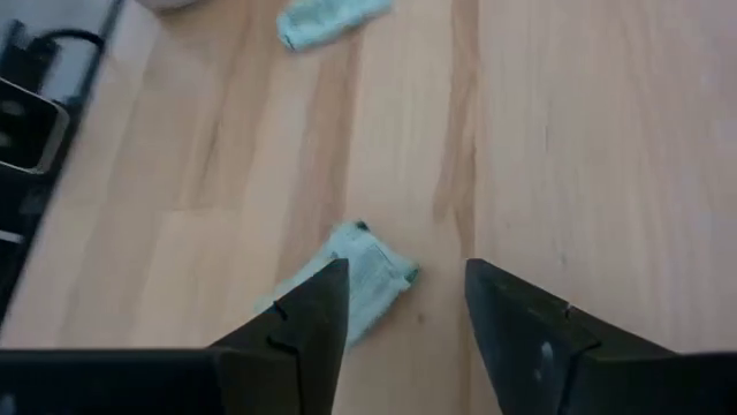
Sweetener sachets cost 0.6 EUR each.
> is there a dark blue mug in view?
No, no mug in view.
> Say which is nearer to the lens: point (x=81, y=283) or the wooden table at pixel (x=576, y=137).
The wooden table at pixel (x=576, y=137)
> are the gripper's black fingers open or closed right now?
They're open, with a gap between them.
> Tell me how far it is between the wooden table at pixel (x=576, y=137) and point (x=66, y=213). In mm, please. No need to be exact.
250 mm
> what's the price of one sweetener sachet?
One sachet costs 0.6 EUR.
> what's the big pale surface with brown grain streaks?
It's a wooden tabletop.
> In this image, which is closer: point (x=256, y=226) or point (x=66, y=213)?
Point (x=256, y=226)
